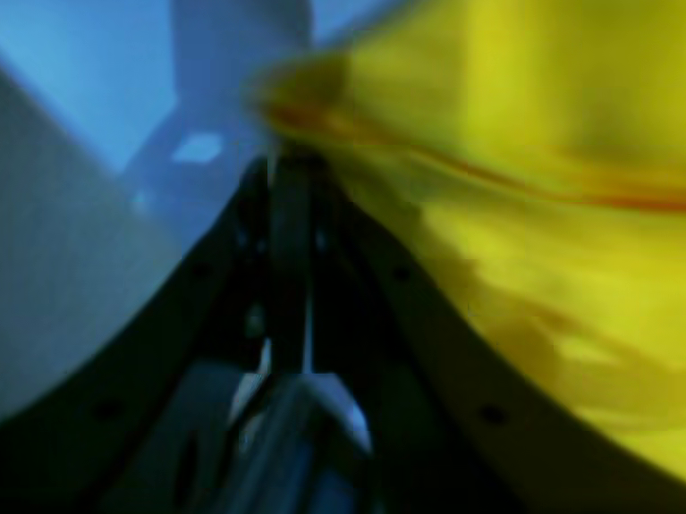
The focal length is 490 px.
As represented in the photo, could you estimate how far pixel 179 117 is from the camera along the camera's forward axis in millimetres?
132

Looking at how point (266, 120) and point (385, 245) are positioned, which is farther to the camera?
point (266, 120)

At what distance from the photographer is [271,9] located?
0.115 m

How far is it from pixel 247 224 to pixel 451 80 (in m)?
0.060

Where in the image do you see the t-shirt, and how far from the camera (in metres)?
(619,185), 0.118 metres

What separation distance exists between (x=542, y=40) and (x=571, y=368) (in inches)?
3.42

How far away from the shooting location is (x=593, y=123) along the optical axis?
0.371 feet

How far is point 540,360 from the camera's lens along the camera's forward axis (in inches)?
5.63

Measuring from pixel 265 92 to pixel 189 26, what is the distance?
0.084ft

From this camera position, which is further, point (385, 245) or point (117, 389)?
point (385, 245)

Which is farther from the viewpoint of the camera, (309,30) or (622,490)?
(309,30)

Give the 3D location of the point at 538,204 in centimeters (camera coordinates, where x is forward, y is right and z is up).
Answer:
(12.4, 4.7, 1.3)

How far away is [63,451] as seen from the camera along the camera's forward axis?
0.050 metres

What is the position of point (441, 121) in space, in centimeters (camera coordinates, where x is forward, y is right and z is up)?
(11.9, 2.3, 3.3)

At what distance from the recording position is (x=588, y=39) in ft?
0.348

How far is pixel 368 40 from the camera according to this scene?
4.50 inches

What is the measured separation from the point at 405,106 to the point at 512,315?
6.3cm

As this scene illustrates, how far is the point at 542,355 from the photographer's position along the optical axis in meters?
0.142
